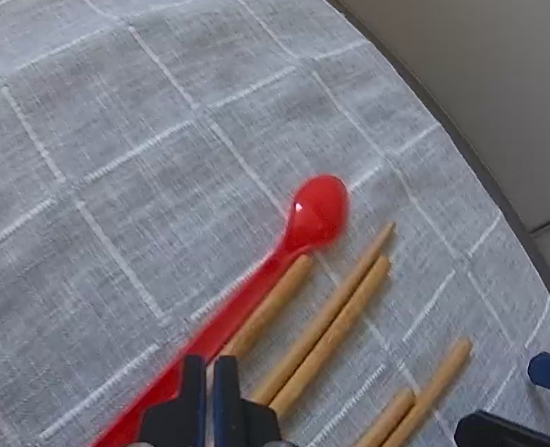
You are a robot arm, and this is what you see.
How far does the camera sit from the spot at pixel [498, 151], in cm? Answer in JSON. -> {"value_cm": 64.1}
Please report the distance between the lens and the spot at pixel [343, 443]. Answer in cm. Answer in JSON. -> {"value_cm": 17.2}
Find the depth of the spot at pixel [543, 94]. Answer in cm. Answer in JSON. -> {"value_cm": 53.3}
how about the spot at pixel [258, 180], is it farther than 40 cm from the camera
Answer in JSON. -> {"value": false}
